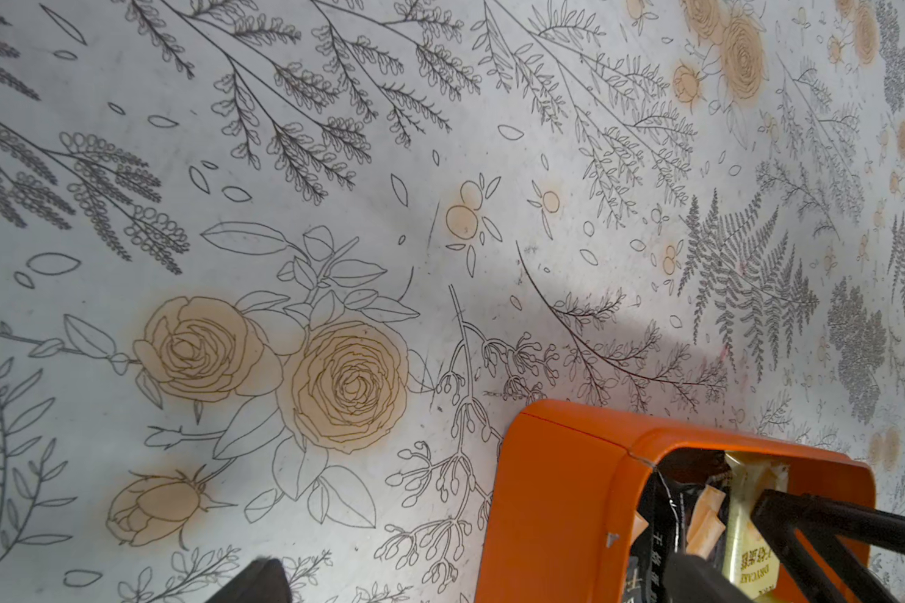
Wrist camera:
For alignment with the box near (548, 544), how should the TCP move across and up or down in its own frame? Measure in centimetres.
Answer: It's 2.7 centimetres to the right and 2.8 centimetres down.
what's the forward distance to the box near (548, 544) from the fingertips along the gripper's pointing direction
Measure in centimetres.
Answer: 2.9 centimetres.
